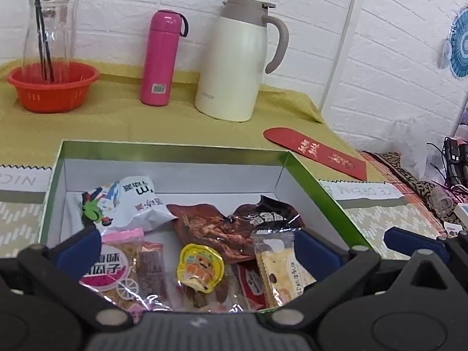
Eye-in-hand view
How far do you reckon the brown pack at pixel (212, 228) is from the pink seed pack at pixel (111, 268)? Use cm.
11.3 centimeters.
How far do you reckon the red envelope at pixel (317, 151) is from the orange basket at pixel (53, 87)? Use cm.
50.6 centimeters.
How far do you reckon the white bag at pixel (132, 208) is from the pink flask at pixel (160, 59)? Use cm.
38.5 centimeters.
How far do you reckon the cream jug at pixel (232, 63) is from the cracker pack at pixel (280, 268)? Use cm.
44.0 centimeters.
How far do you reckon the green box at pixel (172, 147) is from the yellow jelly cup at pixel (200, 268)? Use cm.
15.5 centimeters.
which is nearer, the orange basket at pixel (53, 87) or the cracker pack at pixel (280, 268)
The cracker pack.
